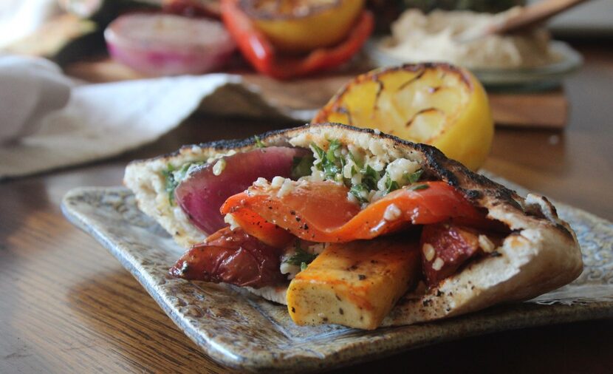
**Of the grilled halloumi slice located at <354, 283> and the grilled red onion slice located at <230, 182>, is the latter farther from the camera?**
yes

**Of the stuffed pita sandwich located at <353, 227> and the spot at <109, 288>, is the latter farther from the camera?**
yes

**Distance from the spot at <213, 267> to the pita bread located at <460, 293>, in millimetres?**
approximately 93 millimetres

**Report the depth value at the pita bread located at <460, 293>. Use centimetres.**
approximately 34.7 centimetres

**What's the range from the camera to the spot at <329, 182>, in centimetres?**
approximately 38.5 centimetres

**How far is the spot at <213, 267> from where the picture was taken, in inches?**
approximately 15.4 inches

